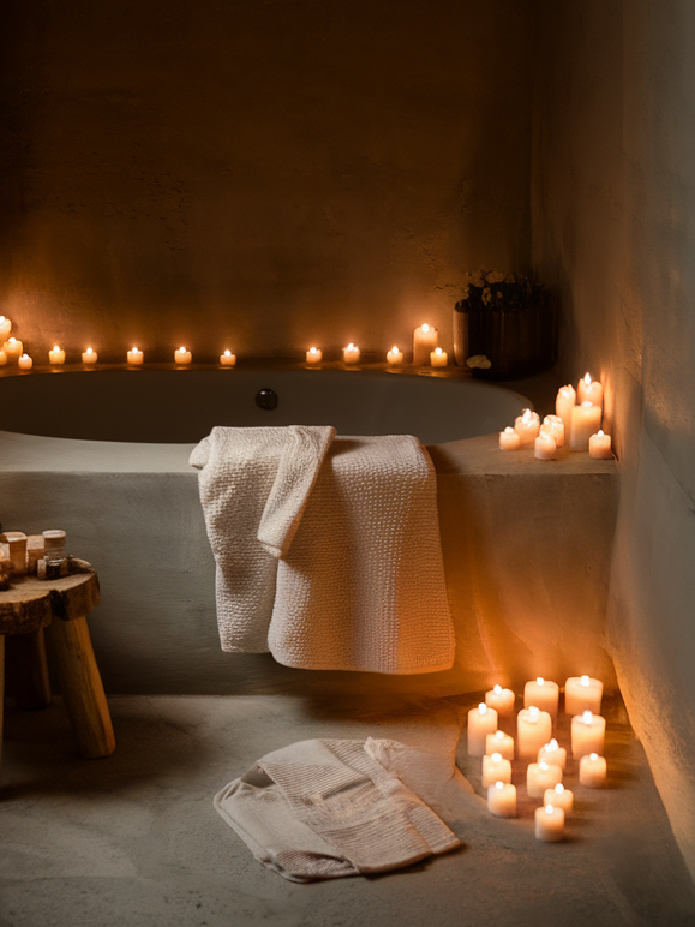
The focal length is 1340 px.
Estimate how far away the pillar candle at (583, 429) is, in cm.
291.4
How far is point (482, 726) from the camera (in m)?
2.559
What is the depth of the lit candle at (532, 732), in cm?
251.4
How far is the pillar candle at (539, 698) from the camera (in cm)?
267.0
